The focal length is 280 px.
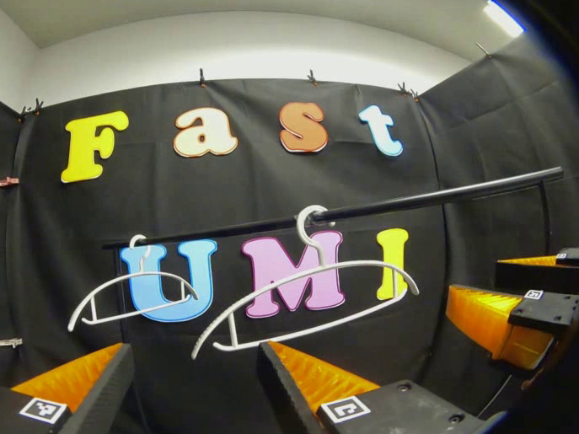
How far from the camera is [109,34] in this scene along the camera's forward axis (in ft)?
3.971

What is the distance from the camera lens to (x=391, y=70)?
1474mm

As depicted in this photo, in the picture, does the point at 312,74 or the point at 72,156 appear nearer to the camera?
the point at 72,156

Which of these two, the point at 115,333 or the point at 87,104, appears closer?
the point at 115,333

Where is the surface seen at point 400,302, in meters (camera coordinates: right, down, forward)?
(0.477, 0.368, 0.973)

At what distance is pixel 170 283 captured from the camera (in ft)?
2.563

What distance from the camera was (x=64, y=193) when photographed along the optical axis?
2.442 ft

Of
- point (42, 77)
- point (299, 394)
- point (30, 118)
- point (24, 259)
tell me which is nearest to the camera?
point (299, 394)

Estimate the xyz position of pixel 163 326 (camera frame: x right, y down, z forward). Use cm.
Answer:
(-38.3, 41.5, 74.0)

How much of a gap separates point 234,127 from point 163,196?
43.8 centimetres

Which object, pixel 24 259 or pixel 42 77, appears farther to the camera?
pixel 42 77

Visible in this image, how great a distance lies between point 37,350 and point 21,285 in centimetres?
29.6

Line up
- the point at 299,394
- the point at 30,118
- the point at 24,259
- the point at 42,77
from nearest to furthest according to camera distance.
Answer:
the point at 299,394, the point at 24,259, the point at 30,118, the point at 42,77

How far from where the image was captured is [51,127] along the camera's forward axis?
808 millimetres

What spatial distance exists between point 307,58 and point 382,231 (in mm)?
1166

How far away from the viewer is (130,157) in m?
0.885

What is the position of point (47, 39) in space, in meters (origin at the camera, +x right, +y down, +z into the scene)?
(-1.898, -1.942, 1.136)

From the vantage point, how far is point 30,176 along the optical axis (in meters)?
0.691

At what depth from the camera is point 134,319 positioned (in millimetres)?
716

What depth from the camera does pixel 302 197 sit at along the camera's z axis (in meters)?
1.016

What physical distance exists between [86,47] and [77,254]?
1.768 metres

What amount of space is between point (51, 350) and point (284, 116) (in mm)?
1431

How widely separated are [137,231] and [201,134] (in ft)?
1.669
